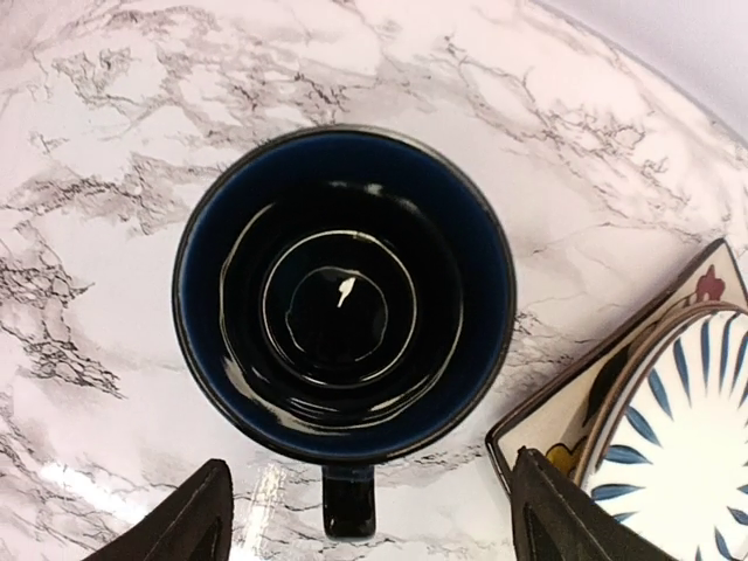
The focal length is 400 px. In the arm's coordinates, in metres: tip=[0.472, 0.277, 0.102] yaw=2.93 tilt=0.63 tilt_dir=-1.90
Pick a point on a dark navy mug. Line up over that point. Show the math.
Dark navy mug: pixel (344, 274)
Going straight down, the gripper lands at: (366, 476)
Offset right in the picture ~ -0.003 m
Offset up in the picture ~ 0.067 m
Picture right, in the arm's axes = (cos(yaw), sin(yaw)) = (cos(2.93), sin(2.93)) = (-0.978, 0.210)
Picture up, in the arm's axes = (-sin(yaw), cos(yaw)) = (-0.210, -0.978)
Move = offset right * picture right + offset up * picture up = -0.003 * (-0.978, 0.210) + 0.067 * (-0.210, -0.978) = (-0.011, -0.066) m
Target = tip + move = (0.472, 0.277) + (-0.011, -0.066) = (0.461, 0.211) m
Length of the move = sqrt((-0.011)**2 + (-0.066)**2) = 0.067 m
Lined up before moving (within 0.02 m)? 0.067 >= 0.02, so no
